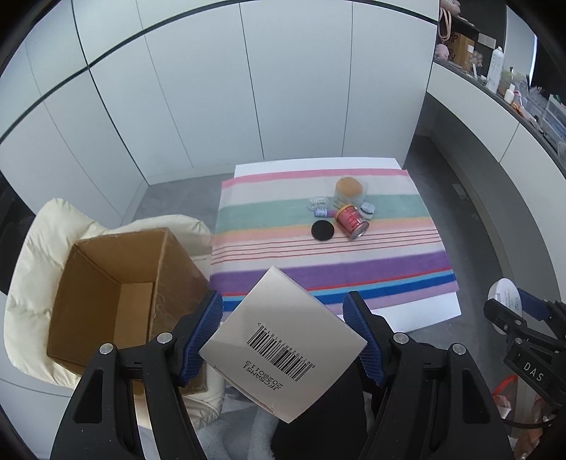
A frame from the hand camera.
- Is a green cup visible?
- No.
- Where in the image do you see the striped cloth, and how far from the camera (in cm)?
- (325, 262), 46.4 cm
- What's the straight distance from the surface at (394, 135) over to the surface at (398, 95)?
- About 26.2 cm, straight-line.
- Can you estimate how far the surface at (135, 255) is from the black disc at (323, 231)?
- 42.4 cm or so.
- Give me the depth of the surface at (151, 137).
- 104.1 cm, roughly.
